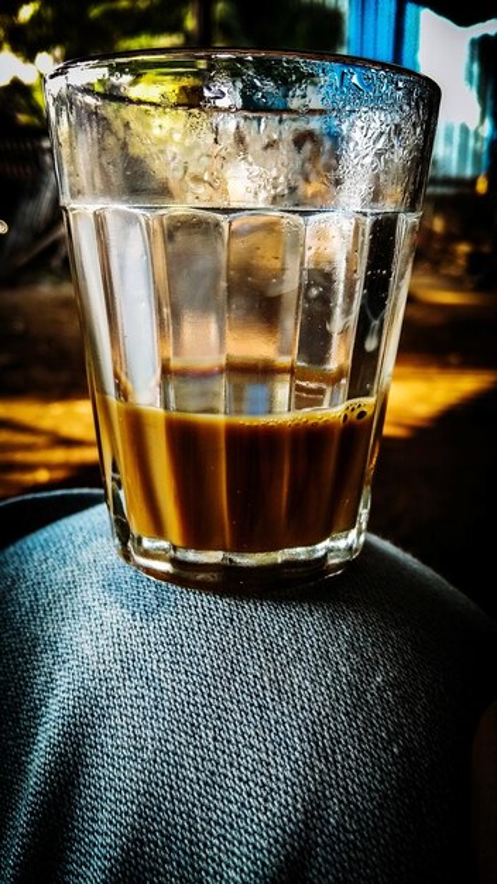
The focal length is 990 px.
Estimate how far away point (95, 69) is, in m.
0.157
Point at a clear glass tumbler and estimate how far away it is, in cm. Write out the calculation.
Position in the image: (240, 295)
Endpoints: (236, 50), (240, 583)
Size in pixels = √((240 - 236)² + (583 - 50)²) = 533 px
Real size ≈ 9.0 cm
Distance from the camera = focal length × real size / size in pixels = 990 × 9.0 / 533 = 16.7 cm
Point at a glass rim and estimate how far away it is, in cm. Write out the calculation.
Position in the image: (239, 55)
Endpoints: (55, 67), (439, 86)
Size in pixels = √((439 - 55)² + (86 - 67)²) = 384 px
Real size ≈ 5.9 cm
Distance from the camera = focal length × real size / size in pixels = 990 × 5.9 / 384 = 15.2 cm
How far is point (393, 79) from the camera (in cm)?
15.9
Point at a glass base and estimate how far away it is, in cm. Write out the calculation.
Position in the image: (242, 564)
Endpoints: (126, 561), (360, 550)
Size in pixels = √((360 - 126)² + (561 - 550)²) = 234 px
Real size ≈ 4.3 cm
Distance from the camera = focal length × real size / size in pixels = 990 × 4.3 / 234 = 18.2 cm
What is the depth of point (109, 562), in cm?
20.3
